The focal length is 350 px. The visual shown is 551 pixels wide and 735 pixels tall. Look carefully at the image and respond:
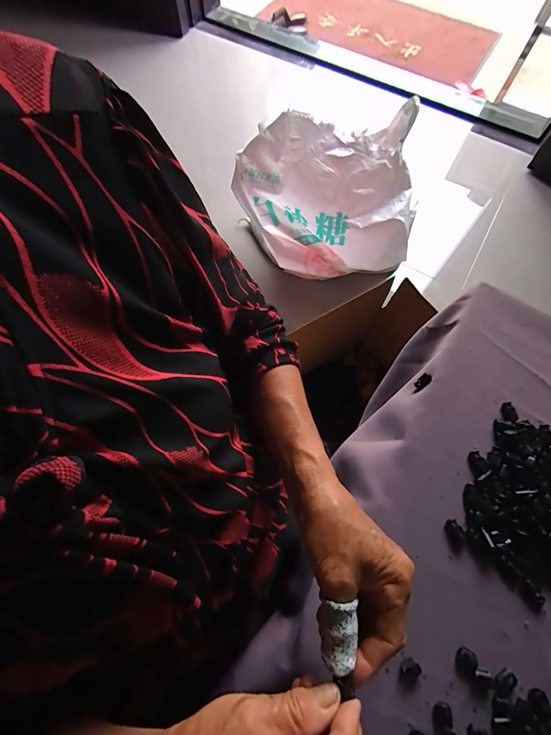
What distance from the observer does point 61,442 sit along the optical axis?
0.501 ft

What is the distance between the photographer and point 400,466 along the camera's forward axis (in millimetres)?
353

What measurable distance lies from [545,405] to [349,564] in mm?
307

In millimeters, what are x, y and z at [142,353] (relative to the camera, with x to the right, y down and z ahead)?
(-73, -7, 189)

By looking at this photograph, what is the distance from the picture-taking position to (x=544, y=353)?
0.399 meters

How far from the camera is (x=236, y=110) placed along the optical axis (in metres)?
1.815

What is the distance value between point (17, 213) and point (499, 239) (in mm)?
2016

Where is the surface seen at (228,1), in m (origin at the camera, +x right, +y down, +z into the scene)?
(-0.270, -2.091, 1.975)

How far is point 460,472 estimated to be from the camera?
0.349 meters

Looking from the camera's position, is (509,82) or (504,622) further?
(509,82)

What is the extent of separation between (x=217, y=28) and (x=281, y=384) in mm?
1990

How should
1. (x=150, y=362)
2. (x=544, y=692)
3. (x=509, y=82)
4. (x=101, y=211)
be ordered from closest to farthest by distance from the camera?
(x=101, y=211) → (x=150, y=362) → (x=544, y=692) → (x=509, y=82)

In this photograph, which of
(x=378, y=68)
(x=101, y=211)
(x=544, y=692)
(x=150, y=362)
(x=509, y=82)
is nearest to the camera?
(x=101, y=211)

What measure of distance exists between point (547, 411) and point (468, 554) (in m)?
0.179

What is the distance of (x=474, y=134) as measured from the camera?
144.4 cm

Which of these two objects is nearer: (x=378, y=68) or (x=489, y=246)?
(x=378, y=68)

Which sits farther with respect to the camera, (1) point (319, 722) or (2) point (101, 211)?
(1) point (319, 722)

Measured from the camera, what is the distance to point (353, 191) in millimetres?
779

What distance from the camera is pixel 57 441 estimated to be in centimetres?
15.1

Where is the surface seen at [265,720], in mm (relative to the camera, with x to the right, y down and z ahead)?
(-6, 200, 195)

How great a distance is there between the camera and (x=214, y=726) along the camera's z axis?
0.650 feet

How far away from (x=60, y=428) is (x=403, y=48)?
259.3 cm

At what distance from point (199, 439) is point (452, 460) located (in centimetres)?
26.9
